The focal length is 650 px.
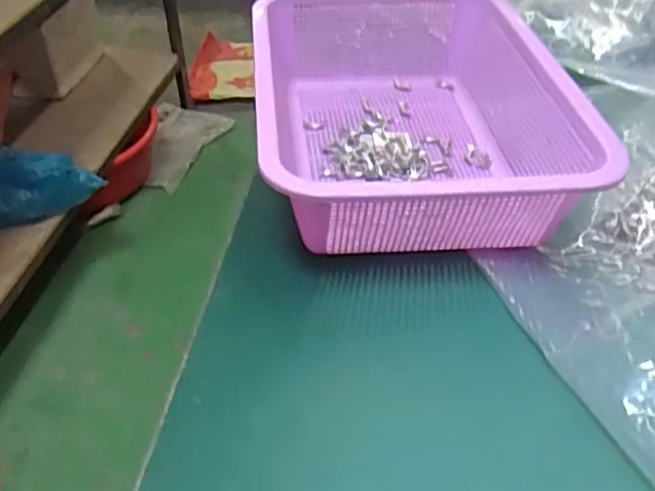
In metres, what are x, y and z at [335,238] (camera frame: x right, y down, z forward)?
(0.005, -0.004, 0.416)

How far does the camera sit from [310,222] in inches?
15.78

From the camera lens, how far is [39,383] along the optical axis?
1.224 metres

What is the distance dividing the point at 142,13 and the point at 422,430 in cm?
226.3

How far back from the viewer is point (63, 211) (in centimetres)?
115.7

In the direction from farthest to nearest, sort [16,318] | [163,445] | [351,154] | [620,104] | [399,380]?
[16,318] → [620,104] → [351,154] → [399,380] → [163,445]

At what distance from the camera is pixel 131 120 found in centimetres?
150.0

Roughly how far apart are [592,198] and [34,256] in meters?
0.995

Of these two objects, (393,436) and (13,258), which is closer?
(393,436)

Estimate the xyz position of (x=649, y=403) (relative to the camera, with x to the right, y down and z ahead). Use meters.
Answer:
(0.158, 0.078, 0.329)

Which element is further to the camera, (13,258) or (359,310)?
(13,258)

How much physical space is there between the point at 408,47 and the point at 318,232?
28.1 cm

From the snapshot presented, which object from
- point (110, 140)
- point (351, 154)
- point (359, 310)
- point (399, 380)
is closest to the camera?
point (399, 380)

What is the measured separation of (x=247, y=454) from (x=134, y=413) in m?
0.900

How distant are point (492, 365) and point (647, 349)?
0.258 feet

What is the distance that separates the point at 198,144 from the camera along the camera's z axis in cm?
172.3

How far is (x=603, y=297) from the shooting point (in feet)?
1.288

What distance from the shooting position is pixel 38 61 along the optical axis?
1.466 metres

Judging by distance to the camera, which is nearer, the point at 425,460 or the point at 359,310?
the point at 425,460

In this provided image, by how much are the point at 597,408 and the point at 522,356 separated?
0.165 ft

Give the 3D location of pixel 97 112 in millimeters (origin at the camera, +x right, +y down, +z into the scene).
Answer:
(-537, -310, 1478)

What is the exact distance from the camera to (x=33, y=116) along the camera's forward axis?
1.521 m

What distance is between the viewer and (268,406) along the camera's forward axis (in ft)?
1.142
